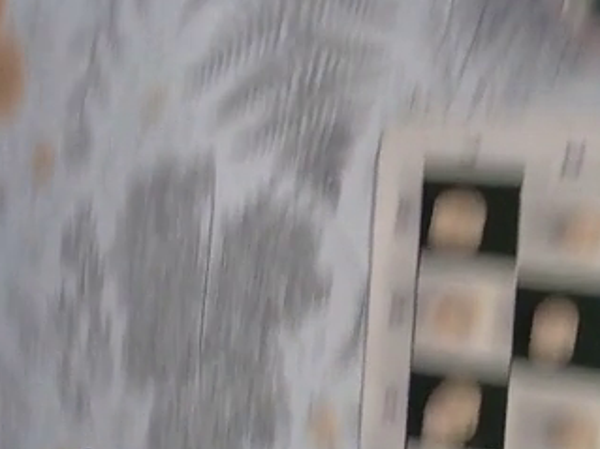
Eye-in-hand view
(1) How far away does point [486, 288] sit from the point where this was shot? No need to be exact.
Solution: 312 millimeters.
(2) How far away does point [64, 248] sit from the point where this was shot? No need to be exact.
Solution: 383 millimeters.
(3) How far away does point [252, 322] sit from the point where this was shot? No need to be exact.
Solution: 348 millimeters.
(4) How far away does point [316, 412] sit from the point where this was shot? No need to be exact.
Solution: 338 millimeters.
(5) How far away does point [322, 372] sit from the point where this was shot? No need to be exact.
Solution: 337 millimeters.
(6) How far away does point [143, 66] sit from the point where this was shot? No need to be exact.
Solution: 366 millimeters.
(7) Point [189, 262] — depth? No need to be exact.
Solution: 359 millimeters.
